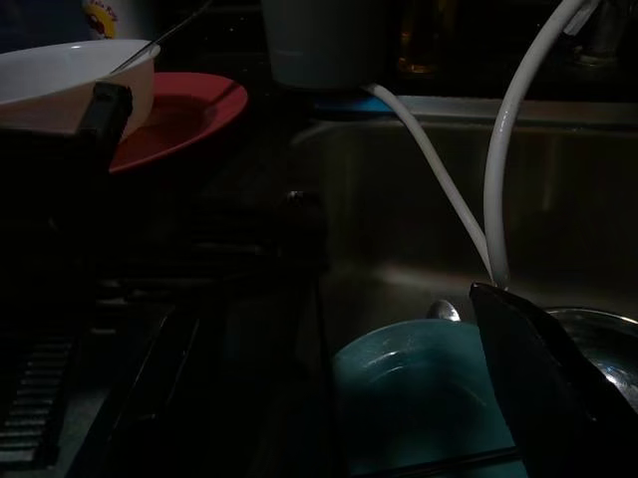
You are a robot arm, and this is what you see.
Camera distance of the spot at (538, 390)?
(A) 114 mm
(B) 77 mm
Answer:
(B)
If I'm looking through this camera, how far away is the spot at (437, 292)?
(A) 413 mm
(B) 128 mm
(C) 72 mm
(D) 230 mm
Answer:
(A)
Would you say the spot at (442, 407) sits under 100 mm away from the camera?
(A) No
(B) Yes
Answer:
(A)
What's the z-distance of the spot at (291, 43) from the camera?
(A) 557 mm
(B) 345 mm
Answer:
(B)
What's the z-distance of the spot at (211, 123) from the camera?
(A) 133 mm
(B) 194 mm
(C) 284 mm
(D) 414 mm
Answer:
(C)
